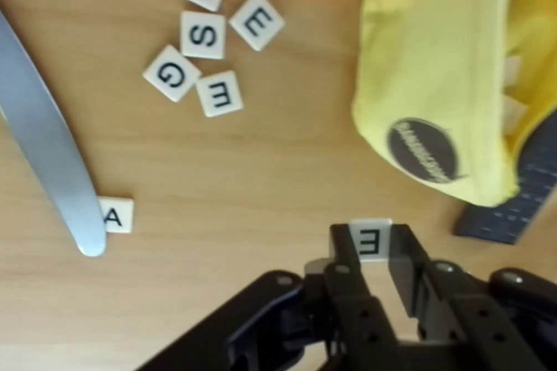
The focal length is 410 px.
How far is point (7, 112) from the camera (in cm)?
17.5
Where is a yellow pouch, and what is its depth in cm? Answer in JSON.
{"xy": [437, 43], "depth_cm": 17.3}
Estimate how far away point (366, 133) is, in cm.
20.9
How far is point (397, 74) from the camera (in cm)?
18.5
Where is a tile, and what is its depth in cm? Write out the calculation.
Position in the image: (172, 73)
Endpoints: (159, 89), (186, 58)
Apparent size = √((186 − 159)² + (89 − 58)²) = 41 px
Real size ≈ 1.9 cm
Distance = focal length × real size / apparent size = 410 × 1.9 / 41 = 19.0 cm
